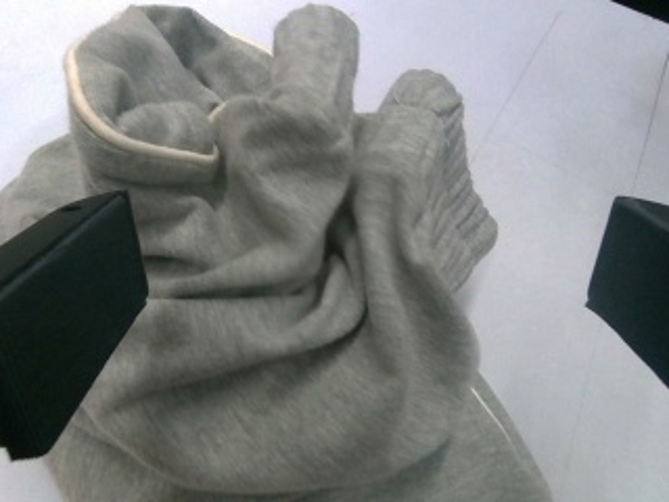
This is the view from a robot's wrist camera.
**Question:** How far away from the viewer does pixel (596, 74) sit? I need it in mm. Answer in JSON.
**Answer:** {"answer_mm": 336}

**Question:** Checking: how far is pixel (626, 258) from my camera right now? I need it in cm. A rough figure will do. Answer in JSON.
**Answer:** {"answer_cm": 8}

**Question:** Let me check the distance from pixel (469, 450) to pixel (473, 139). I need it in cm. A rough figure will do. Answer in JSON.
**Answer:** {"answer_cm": 19}

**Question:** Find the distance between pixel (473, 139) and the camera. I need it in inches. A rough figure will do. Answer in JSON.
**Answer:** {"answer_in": 11}

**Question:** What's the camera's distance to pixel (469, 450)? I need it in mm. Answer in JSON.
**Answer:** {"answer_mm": 147}

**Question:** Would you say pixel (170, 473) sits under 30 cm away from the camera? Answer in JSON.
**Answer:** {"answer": true}

